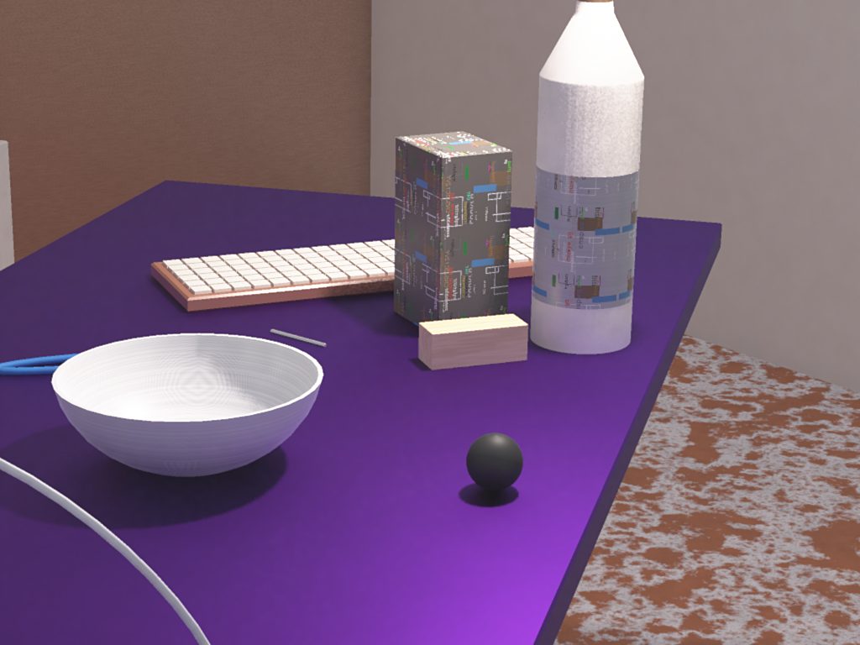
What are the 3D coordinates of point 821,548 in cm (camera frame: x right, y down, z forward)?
(71.0, 41.0, 327.4)

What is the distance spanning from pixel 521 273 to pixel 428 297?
203mm

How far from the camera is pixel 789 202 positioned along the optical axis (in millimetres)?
4149

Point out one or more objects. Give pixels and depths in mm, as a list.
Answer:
- bowl (187,393): 1373 mm
- bottle (586,186): 1505 mm

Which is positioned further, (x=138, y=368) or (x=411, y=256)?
(x=411, y=256)

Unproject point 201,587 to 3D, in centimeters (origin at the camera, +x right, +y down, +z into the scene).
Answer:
(-14.0, 16.2, 110.4)

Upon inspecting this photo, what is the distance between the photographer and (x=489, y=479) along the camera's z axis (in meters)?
1.239

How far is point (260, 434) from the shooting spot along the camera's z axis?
1234 mm

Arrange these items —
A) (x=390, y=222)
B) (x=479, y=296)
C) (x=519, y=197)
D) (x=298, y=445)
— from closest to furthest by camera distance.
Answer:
(x=298, y=445) < (x=479, y=296) < (x=390, y=222) < (x=519, y=197)

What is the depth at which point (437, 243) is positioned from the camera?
1.560m

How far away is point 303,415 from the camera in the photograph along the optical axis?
1.271 meters

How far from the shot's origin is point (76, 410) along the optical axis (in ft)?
4.043

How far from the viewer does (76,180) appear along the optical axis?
15.629 ft

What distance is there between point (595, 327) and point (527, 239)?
31.9 cm

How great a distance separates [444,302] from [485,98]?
11.160ft

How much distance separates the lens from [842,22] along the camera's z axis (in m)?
3.943

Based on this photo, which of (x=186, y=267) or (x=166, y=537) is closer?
(x=166, y=537)

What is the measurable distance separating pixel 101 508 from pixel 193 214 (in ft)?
2.677
